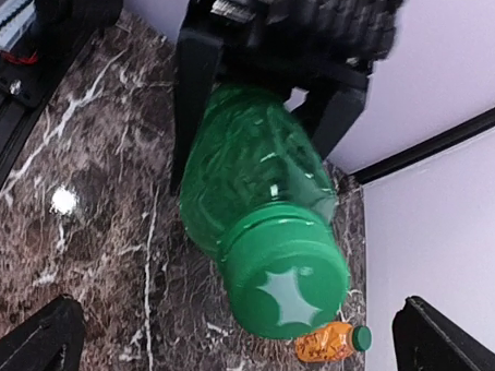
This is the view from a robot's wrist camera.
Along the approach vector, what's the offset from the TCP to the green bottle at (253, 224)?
Roughly 8 mm ahead of the tips.
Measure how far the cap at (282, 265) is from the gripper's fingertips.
Around 32 mm to the cap at (282, 265).
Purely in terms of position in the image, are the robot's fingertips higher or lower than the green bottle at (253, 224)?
In the image, the robot's fingertips appear lower than the green bottle at (253, 224).
